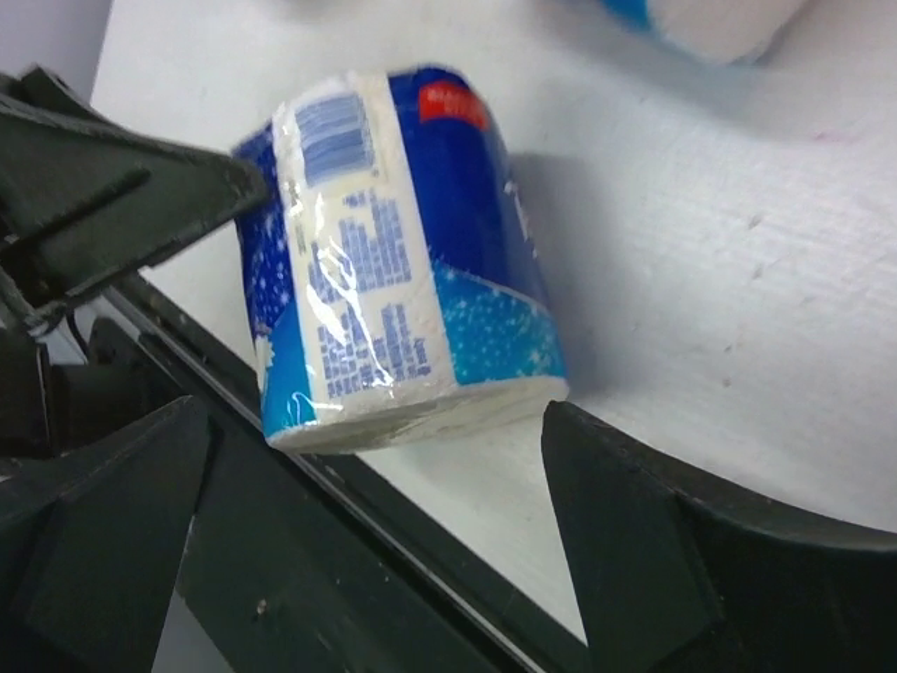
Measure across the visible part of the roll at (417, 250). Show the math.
Actual size ≈ 9.5 cm
Endpoints: (244, 282), (529, 230)
Apparent size = √((529 - 244)² + (282 - 230)²) = 290 px
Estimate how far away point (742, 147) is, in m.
0.202
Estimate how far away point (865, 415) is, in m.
0.177
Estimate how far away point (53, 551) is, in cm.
8.0
